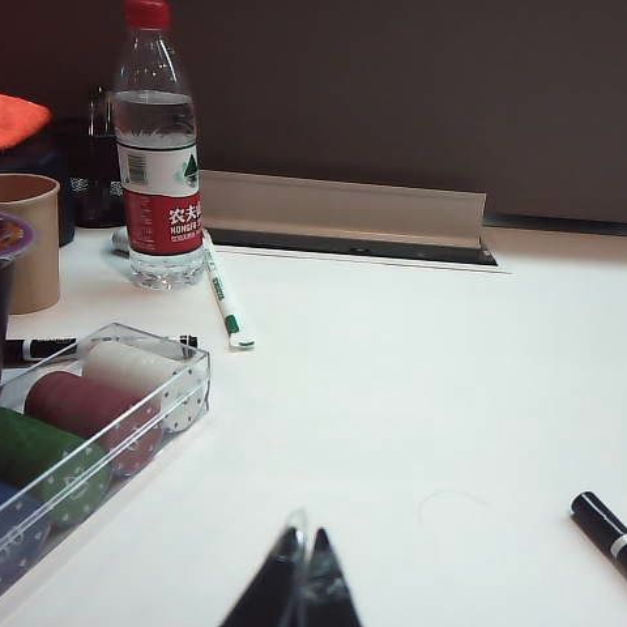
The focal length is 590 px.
If we cropped this photo down to only its left half, would the cup at pixel [18, 235] still be in it?
=> yes
If you number the objects in this photo along a horizontal line so that the cup at pixel [18, 235] gets a smaller number than the green pen at pixel [226, 294], do you start counting from the right or left?
=> left
Which fits the blank to make this true, closer to or farther from: 'the green pen at pixel [226, 294] is ___ the camera than the cup at pixel [18, 235]'?
=> farther from
If they were exactly equal in size, which would fill less of the frame: the cup at pixel [18, 235] or the green pen at pixel [226, 294]?
=> the green pen
